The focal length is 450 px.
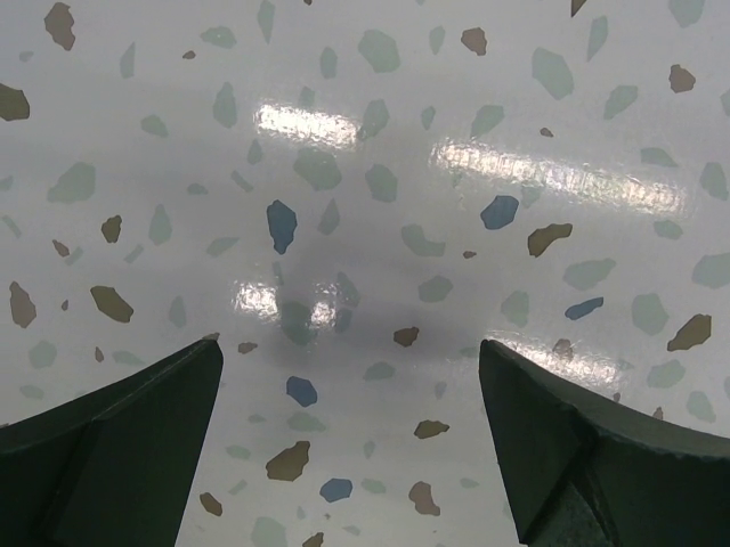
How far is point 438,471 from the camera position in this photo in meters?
0.201

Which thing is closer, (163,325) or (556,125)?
(556,125)

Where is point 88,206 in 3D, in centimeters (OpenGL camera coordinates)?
(-12.1, 3.0, -18.7)

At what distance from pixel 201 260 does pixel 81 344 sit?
0.232 ft

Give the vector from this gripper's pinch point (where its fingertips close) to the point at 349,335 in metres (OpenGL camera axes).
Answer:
(-0.002, -0.001, -0.043)

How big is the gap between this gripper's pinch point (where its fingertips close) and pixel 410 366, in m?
0.052

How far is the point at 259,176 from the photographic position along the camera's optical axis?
7.12 inches

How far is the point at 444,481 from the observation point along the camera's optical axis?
0.202 meters

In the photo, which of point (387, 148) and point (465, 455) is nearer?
point (387, 148)

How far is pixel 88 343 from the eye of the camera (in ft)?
0.653

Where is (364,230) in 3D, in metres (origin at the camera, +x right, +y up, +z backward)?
(-0.003, 0.019, -0.183)

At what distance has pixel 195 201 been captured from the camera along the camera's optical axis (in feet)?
0.605

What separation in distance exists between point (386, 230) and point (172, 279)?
0.094 m

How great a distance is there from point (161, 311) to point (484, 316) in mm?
140

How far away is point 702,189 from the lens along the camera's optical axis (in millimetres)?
172

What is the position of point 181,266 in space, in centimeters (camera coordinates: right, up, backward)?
(-8.2, 0.5, -19.0)

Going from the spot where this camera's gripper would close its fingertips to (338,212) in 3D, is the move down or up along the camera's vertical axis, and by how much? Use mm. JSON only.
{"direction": "up", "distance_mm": 51}

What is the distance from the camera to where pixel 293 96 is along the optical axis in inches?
6.87

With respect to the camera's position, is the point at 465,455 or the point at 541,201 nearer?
the point at 541,201

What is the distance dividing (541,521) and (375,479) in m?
0.119

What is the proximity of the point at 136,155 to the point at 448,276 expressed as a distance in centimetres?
13.9

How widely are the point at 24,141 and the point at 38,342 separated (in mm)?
88

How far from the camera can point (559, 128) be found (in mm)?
171

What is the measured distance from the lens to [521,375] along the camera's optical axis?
0.357 feet

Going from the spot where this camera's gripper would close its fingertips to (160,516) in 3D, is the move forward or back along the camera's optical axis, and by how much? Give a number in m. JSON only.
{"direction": "back", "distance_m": 0.043}
